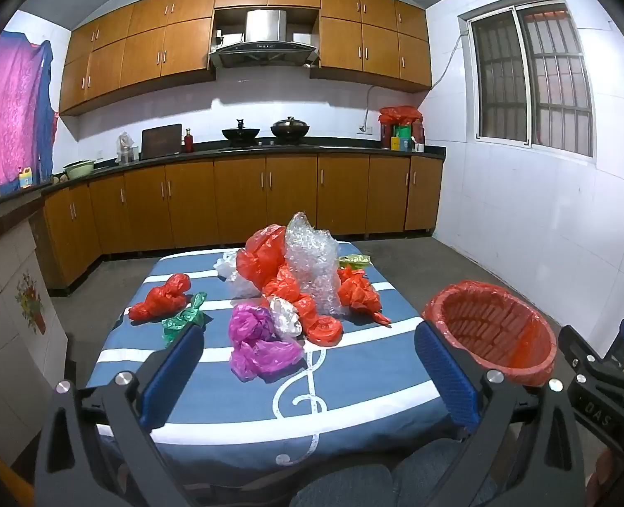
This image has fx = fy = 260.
Q: Give a pixel on a blue striped cloth, and its distance along the optical axis in mm.
A: (213, 422), 222 millimeters
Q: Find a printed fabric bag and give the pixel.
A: I can't tell, because I don't see any printed fabric bag.
Q: Point to a white bag.
A: (285, 314)
Q: From the camera, how far is the red bag at (494, 327)? A rough figure will do.
A: Approximately 471 millimeters
Q: Give the depth of the purple bag relative to the camera. A rough figure will do.
A: Approximately 320 millimeters
